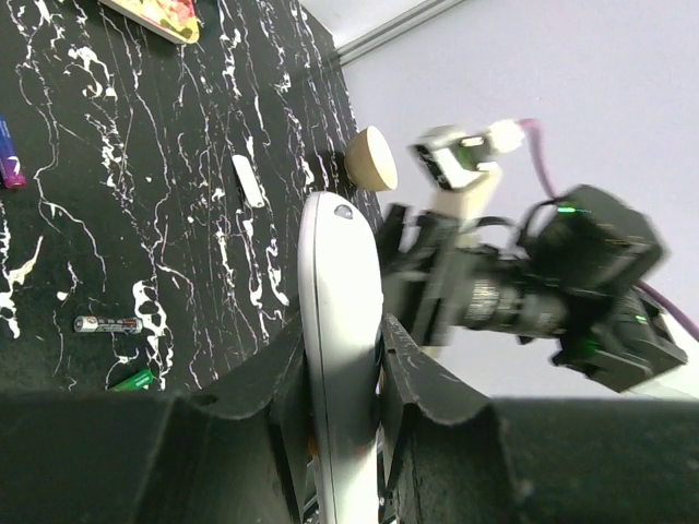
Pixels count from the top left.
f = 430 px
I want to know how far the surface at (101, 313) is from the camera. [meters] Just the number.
0.283
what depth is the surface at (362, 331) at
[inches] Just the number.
4.2
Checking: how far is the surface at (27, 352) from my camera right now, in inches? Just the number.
9.4
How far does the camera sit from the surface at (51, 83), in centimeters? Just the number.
29.8
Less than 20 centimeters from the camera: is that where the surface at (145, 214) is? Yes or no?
No.
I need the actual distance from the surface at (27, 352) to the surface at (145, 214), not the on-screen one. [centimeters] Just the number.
13.6
